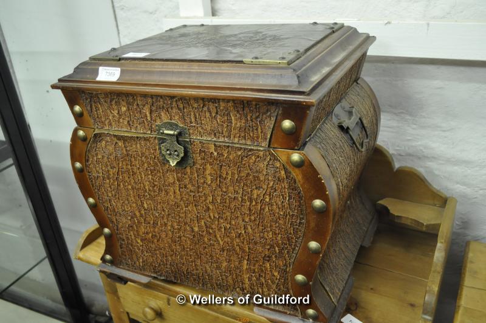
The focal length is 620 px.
excess range of the wooden trim band at (89, 191) relative to the carved wooden lid at (227, 62): 0.173 m
camera range to the bark-textured panel at (201, 213): 1.055 m
the spot at (287, 164) observed depth: 0.940 m
camera proximity the spot at (92, 255) vs the spot at (257, 111): the spot at (257, 111)
